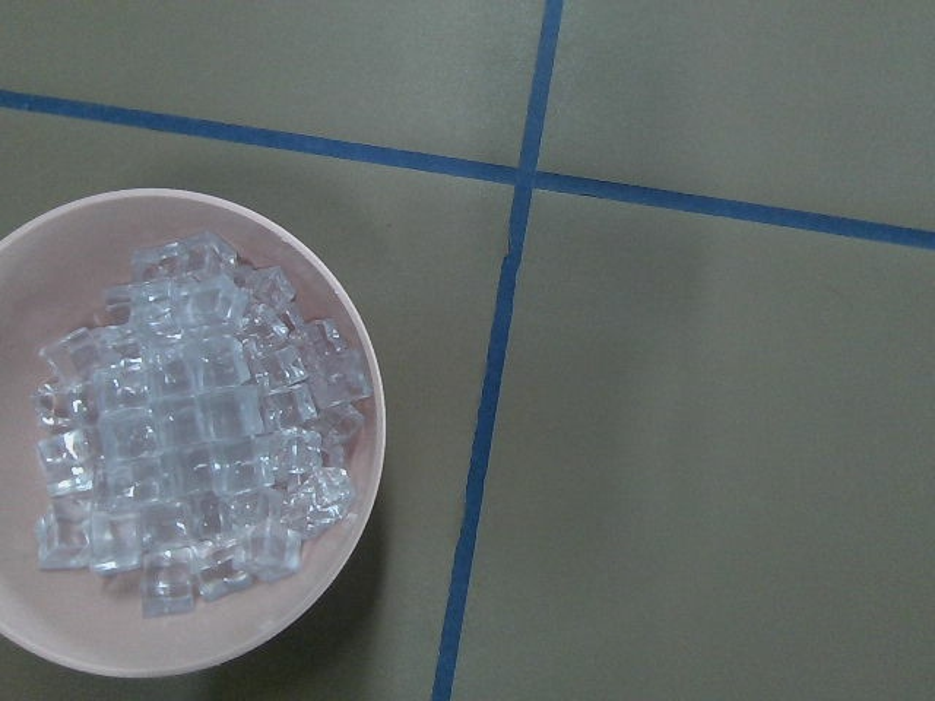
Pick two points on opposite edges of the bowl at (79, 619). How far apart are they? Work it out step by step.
Physical size ~ 19.7 cm
Edge pixels: (192, 193), (192, 669)
Apparent size = 669 - 193 = 476 px
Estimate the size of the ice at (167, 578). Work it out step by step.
Physical size ~ 2.9 cm
Edge pixels: (167, 549), (167, 614)
Apparent size = 614 - 549 = 65 px
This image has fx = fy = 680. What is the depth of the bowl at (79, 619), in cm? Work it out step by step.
Depth = focal length * physical size / apparent size = 680 * 19.7 / 476 = 28.1 cm
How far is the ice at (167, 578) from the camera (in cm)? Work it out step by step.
Depth = focal length * physical size / apparent size = 680 * 2.9 / 65 = 30.3 cm
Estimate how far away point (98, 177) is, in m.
0.384
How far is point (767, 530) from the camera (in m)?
0.368
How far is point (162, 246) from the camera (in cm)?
32.3
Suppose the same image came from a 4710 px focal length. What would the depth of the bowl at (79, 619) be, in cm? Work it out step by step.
Depth = focal length * physical size / apparent size = 4710 * 19.7 / 476 = 194.9 cm
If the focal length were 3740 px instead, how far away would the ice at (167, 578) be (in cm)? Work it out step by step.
Depth = focal length * physical size / apparent size = 3740 * 2.9 / 65 = 166.9 cm
